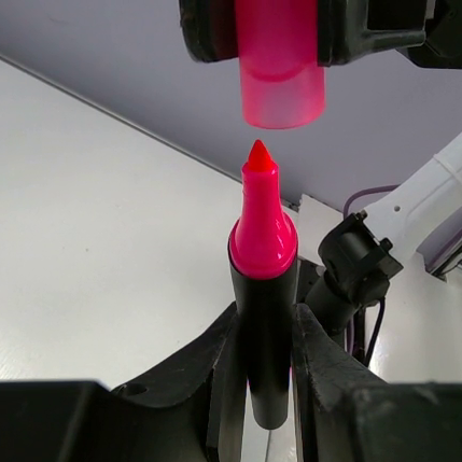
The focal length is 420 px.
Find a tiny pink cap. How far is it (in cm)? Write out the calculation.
Pixel: (280, 75)
Edge pixels: (239, 66), (317, 60)
Size in the image = sqrt((317 - 239)^2 + (66 - 60)^2) = 78 px
True size ≈ 1.5 cm
Distance from the camera = focal length * true size / size in the image = 420 * 1.5 / 78 = 8.1 cm
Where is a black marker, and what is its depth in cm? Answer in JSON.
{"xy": [264, 324], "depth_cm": 11.4}
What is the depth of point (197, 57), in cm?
7.3
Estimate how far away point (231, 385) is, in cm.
7.7
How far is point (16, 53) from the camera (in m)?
0.674
